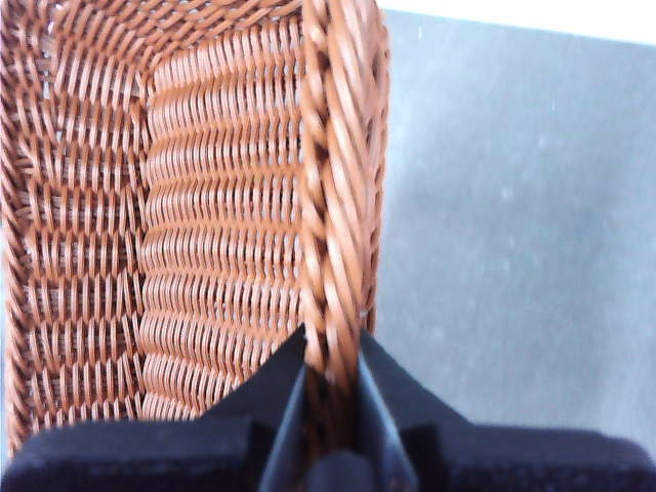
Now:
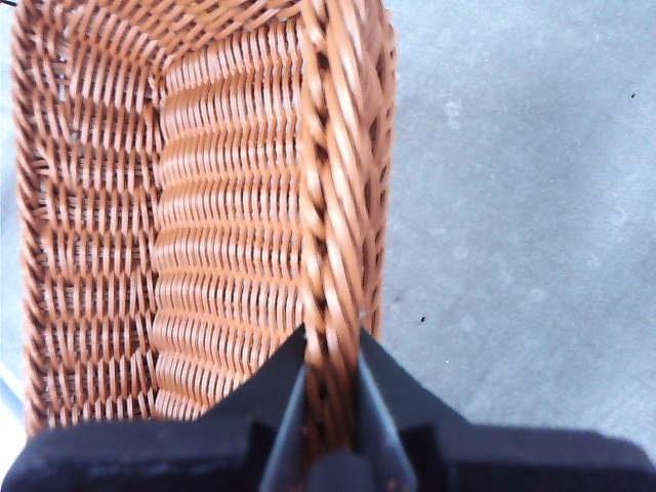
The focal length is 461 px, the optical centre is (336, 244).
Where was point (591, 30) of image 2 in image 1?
[432, 155]
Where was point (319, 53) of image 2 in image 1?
moved
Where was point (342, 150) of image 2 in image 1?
moved
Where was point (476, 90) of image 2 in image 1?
hidden
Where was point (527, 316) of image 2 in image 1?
[434, 353]
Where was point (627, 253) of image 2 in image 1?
[492, 293]
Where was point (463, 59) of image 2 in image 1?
hidden
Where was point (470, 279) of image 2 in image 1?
[389, 335]
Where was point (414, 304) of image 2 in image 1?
hidden
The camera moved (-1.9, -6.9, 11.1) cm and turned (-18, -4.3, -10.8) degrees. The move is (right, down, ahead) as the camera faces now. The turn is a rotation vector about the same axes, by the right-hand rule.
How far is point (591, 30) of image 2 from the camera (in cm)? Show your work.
Same point in image 1: (432, 155)
Lens distortion: small
Corrected for the turn = (432, 155) rotated by (18, 4.3, 10.8) degrees = (514, 13)
Shift in x = 514 - 591 = -77 px
Pixels from centre = 514 - 336 = 178 px
Depth = (focal length · move right - pixels from centre · move ahead) / shift = (461 · (-1.9) - 178 · 11.1) / (-77) = (-875.9 - 1975.8) / (-77) = -2851.7 / (-77) = 37.0 cm
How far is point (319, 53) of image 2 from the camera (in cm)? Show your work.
Same point in image 1: it moved, so can't triangulate
Estimated depth ≈ 10.5 cm
